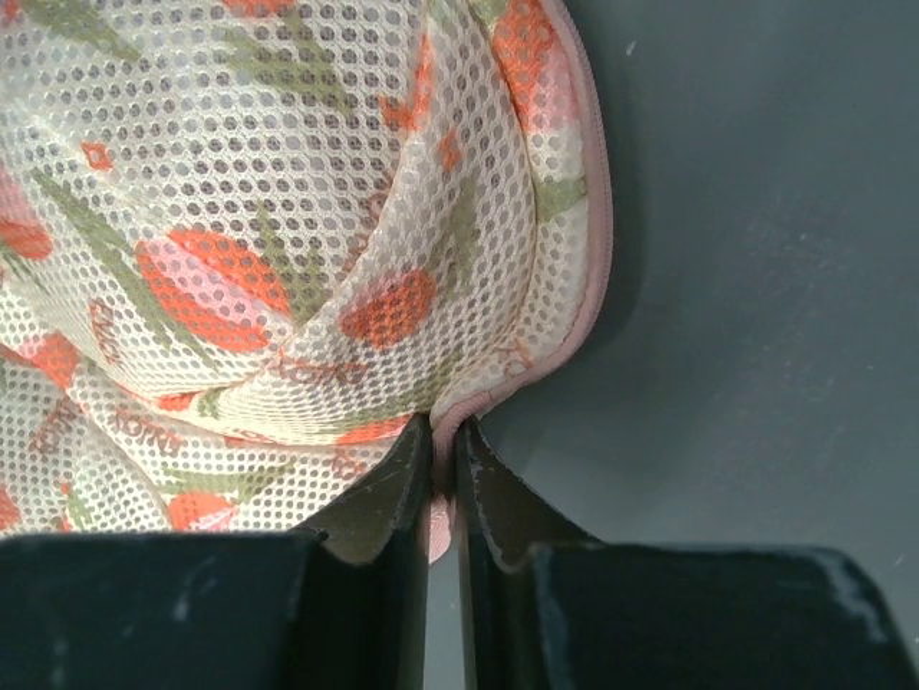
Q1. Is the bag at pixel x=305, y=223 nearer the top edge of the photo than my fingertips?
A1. yes

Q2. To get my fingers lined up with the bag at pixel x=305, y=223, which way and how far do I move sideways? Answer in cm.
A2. left by 2.5

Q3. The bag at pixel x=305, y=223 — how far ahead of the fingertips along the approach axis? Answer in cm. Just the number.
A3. 0.5

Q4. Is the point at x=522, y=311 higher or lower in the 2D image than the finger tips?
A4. higher

